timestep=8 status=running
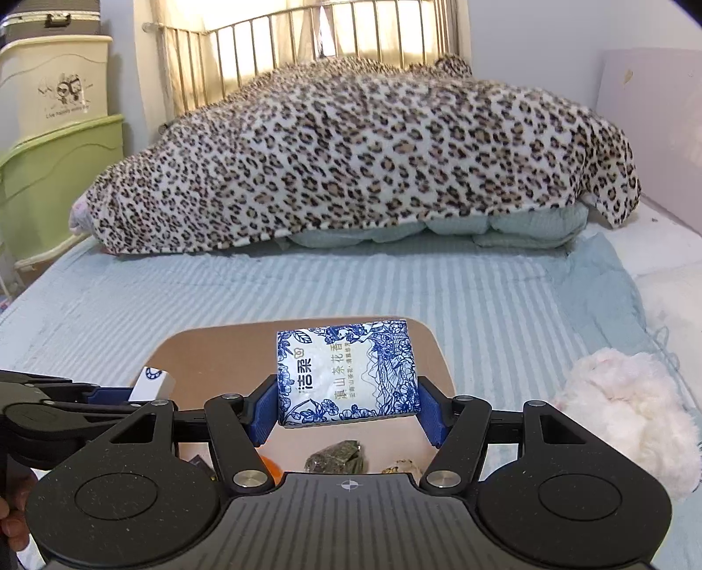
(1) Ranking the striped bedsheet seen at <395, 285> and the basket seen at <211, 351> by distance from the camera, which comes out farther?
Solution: striped bedsheet
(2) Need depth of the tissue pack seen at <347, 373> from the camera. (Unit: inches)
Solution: 5.0
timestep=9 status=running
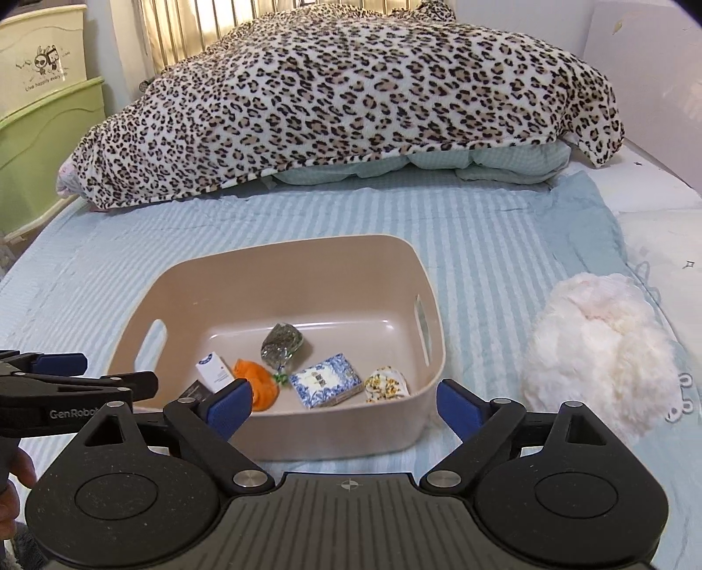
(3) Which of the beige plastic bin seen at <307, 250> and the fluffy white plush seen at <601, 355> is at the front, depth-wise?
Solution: fluffy white plush
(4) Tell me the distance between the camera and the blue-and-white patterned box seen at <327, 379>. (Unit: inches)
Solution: 12.9
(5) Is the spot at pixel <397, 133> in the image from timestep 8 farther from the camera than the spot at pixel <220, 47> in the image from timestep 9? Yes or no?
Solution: no
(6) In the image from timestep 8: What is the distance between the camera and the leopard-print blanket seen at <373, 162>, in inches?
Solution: 22.1
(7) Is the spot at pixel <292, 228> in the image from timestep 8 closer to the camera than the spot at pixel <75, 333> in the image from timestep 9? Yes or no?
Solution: no
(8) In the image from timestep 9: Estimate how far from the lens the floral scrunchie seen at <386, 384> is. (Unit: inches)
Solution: 12.4
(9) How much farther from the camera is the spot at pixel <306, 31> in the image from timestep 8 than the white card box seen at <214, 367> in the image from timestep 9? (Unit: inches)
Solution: 38.6
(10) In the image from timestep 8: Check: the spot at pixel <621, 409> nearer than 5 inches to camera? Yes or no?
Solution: no
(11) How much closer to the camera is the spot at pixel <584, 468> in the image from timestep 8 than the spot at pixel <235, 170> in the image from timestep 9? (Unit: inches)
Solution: 23.5
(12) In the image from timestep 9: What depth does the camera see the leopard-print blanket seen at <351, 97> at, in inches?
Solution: 20.6
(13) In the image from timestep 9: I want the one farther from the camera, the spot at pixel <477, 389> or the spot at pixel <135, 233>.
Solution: spot at pixel <135, 233>
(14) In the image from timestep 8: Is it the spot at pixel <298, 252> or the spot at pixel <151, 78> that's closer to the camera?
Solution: spot at pixel <298, 252>
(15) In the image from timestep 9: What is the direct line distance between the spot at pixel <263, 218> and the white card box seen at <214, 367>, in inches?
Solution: 13.7
